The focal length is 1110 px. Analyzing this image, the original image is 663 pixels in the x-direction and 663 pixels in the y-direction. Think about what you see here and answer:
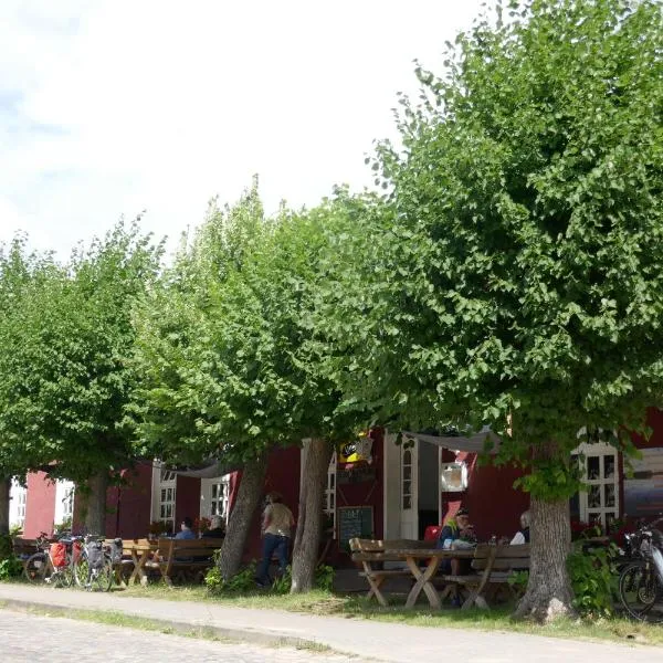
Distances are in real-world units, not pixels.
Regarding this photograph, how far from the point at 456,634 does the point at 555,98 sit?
5.99 m

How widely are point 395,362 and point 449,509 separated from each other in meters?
7.79

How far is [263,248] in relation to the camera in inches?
685

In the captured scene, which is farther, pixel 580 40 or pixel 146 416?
pixel 146 416

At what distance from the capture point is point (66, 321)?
21.8 metres

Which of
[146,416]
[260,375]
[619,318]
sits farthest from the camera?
[146,416]

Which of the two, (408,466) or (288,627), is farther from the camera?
(408,466)

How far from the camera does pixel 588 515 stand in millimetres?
17297

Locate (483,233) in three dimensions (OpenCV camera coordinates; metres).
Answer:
(1.69, -1.09, 12.41)

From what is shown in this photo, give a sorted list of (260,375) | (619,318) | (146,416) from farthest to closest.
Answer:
(146,416)
(260,375)
(619,318)

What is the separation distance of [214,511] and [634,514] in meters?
12.8

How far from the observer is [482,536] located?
19.1 meters

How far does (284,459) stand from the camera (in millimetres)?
24609

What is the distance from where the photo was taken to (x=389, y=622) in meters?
13.9

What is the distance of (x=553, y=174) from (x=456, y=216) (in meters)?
1.26

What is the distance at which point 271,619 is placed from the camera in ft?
47.4

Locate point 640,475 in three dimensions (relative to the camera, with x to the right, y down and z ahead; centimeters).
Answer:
(457, 213, 1645)

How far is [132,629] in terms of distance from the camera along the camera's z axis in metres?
13.9

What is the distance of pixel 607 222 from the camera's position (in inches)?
466

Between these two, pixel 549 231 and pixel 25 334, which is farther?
pixel 25 334

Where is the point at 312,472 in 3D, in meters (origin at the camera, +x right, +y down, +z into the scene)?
(-0.31, 2.29, 18.11)

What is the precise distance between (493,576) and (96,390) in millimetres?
9401

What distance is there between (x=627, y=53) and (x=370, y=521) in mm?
11958
